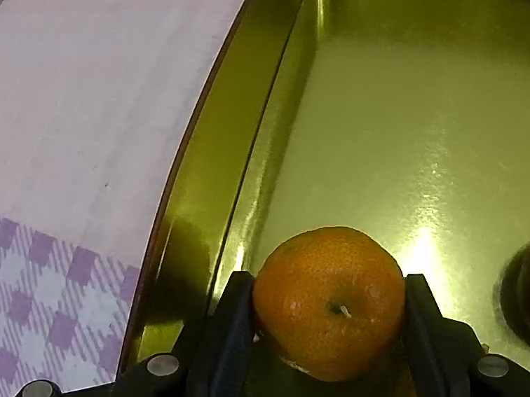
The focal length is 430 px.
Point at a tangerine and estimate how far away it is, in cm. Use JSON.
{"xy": [329, 293], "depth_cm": 9.8}
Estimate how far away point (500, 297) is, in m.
0.128
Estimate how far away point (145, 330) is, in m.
0.089
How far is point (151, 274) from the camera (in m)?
0.092
